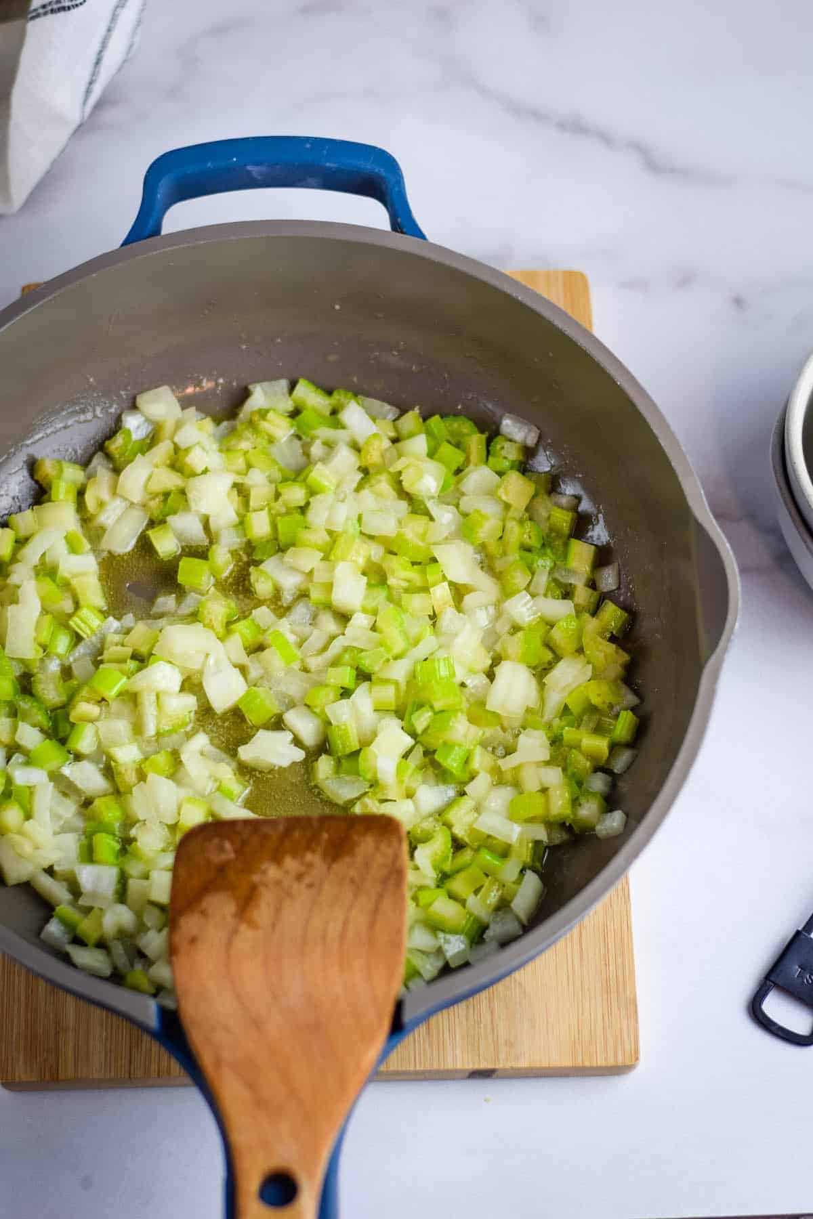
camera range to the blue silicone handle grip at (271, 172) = 67 cm
